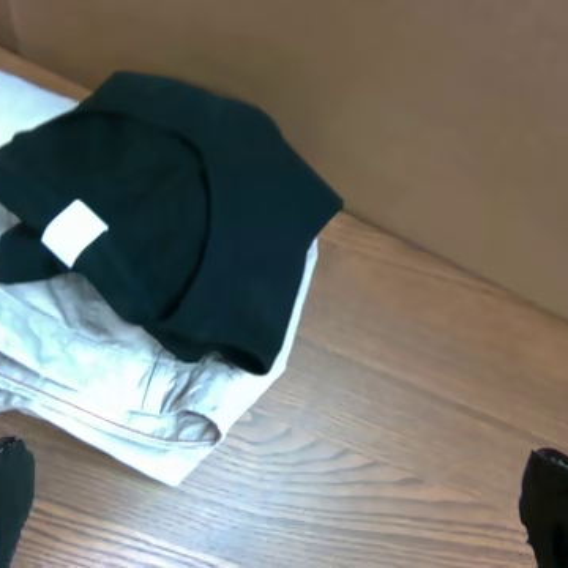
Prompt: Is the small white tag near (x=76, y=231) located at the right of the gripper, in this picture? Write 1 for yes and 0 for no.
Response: 0

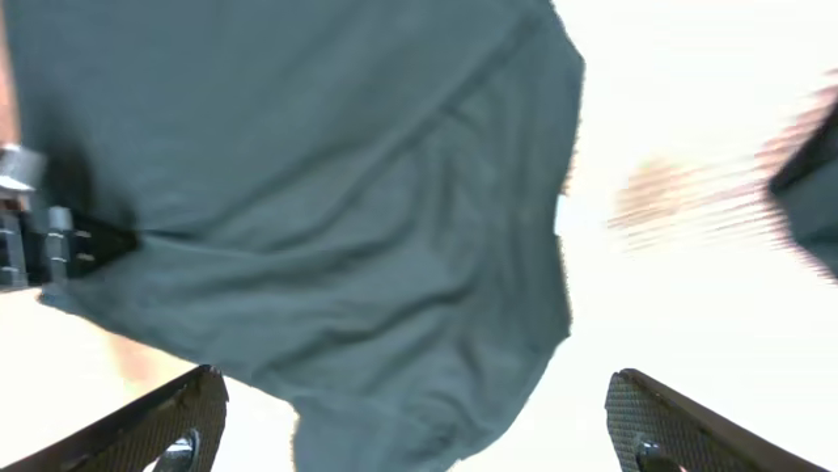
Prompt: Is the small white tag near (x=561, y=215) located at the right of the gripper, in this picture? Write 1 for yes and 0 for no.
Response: 1

